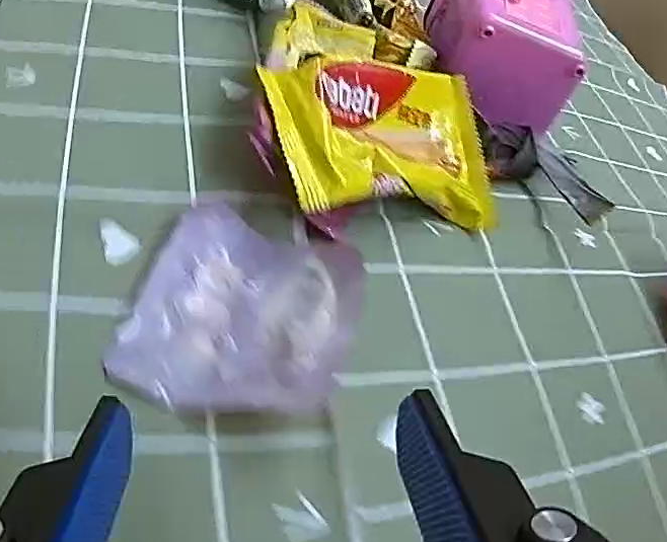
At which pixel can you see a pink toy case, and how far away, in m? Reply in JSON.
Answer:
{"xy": [511, 41], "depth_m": 0.290}

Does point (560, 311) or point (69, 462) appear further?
point (560, 311)

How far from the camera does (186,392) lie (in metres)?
0.187

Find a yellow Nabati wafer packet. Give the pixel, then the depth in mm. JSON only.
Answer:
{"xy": [379, 142], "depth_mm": 255}

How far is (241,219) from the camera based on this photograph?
0.237m

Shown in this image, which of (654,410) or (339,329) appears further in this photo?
(654,410)

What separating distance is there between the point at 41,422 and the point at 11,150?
114 millimetres

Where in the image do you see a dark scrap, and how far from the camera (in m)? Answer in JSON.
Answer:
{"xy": [541, 162], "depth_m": 0.314}

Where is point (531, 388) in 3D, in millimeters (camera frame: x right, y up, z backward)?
(82, -48, -243)

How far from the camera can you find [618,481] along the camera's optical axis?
0.756 feet

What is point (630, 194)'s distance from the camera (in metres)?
0.372

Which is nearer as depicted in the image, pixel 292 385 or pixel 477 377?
pixel 292 385

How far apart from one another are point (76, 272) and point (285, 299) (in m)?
0.074

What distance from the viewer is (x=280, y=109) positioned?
0.229 metres

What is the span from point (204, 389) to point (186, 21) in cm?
20.9

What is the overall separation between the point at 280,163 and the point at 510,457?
0.139m

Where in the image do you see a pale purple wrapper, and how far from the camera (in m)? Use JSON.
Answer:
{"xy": [237, 314], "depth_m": 0.211}

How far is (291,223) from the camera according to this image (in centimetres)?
24.5

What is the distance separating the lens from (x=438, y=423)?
107mm

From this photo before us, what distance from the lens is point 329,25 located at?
0.289 meters

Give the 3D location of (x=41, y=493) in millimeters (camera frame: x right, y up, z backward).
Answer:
(-43, -34, -82)
